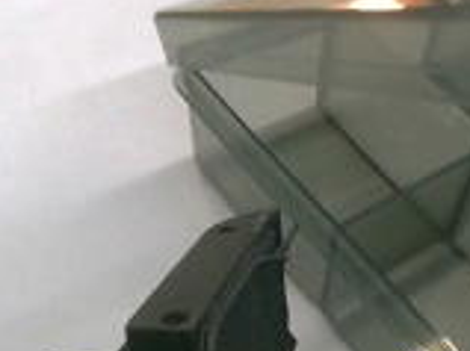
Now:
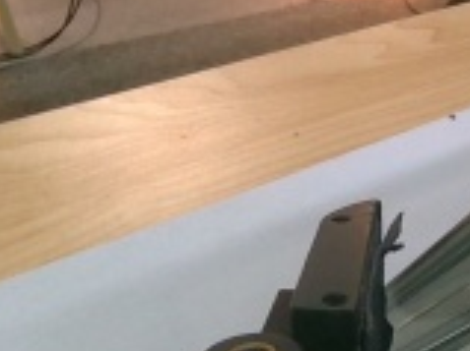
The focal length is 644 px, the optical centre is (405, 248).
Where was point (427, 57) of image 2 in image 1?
out of view
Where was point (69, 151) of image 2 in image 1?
out of view
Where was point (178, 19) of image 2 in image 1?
out of view
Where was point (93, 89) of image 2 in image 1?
out of view
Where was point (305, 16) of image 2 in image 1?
out of view
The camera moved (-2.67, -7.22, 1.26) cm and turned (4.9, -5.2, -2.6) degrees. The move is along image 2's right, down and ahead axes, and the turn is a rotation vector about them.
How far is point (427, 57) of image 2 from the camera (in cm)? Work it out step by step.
Match in image 1: out of view, so can't triangulate
Depth: about 35.8 cm
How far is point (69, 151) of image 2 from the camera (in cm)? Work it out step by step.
Match in image 1: out of view, so can't triangulate
Depth: about 27.2 cm
